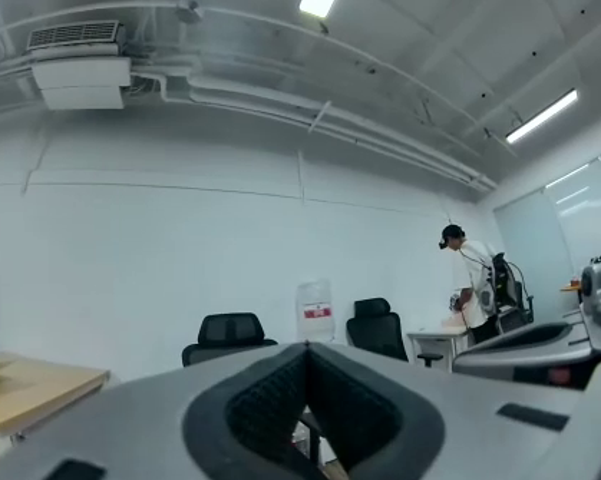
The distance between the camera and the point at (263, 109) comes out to 160 cm.
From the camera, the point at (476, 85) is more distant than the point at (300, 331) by 62 cm.
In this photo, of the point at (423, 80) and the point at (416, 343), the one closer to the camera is the point at (416, 343).
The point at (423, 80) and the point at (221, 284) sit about 327 cm from each other.
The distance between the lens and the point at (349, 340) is 163 cm.
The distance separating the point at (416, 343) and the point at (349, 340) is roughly 76 cm.
